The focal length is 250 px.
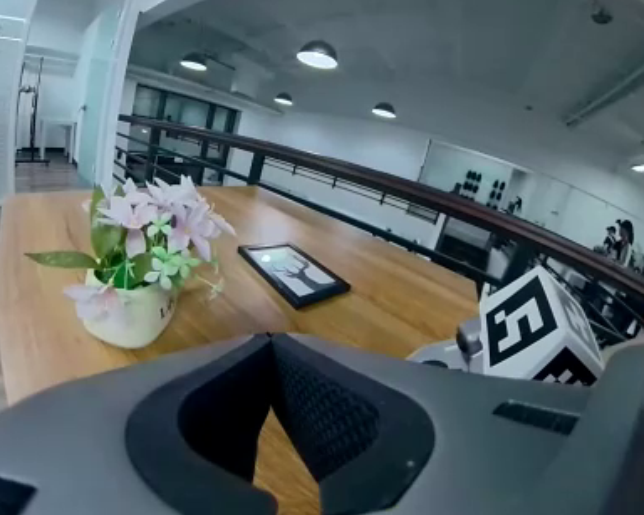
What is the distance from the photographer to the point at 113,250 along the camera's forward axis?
20.9 cm

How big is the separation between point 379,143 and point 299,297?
17.683 ft

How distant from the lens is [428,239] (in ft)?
15.998

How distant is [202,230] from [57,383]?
0.220m

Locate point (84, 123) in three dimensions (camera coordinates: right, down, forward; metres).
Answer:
(-2.937, -1.630, 2.002)

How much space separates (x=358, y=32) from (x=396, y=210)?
336.3 centimetres

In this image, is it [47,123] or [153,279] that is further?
[47,123]

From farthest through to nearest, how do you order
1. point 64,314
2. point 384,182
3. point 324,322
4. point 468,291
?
point 384,182, point 468,291, point 324,322, point 64,314

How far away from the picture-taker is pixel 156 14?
1504 millimetres

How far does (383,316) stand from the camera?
49.6cm

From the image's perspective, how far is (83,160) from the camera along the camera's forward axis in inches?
85.35

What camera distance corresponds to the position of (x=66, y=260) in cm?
16.7

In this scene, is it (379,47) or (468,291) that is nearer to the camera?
(468,291)

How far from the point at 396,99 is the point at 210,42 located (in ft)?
13.614

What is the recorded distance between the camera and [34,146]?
2.169m

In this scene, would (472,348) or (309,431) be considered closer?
(309,431)

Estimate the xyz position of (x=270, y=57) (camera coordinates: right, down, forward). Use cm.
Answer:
(-92.7, -424.8, 430.1)

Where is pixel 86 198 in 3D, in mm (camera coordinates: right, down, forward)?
(-624, -139, 481)

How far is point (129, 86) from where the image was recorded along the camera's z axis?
351.3 cm

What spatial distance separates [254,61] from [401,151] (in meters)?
3.778

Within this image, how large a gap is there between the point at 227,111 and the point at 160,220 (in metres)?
6.043

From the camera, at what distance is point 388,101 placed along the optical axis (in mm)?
4645

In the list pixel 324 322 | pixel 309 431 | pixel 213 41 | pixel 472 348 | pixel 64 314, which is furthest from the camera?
pixel 213 41
